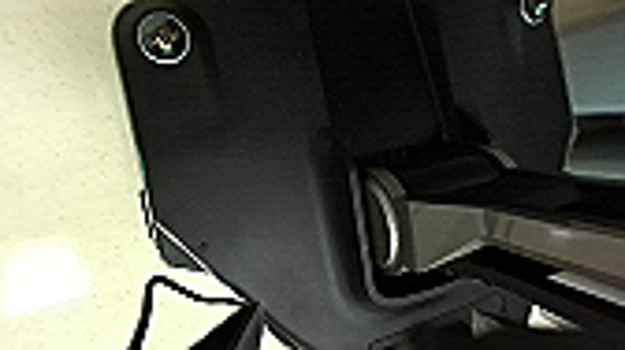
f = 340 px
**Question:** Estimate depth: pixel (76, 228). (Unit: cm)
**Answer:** 61.2 cm

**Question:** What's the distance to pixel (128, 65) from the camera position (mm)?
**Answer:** 366 mm

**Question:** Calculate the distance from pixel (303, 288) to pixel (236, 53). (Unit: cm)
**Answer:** 29.1 cm

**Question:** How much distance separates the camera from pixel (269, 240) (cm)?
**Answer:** 40.0 cm

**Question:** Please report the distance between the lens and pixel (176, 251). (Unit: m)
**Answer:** 0.389 m

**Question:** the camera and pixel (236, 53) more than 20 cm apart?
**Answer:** yes

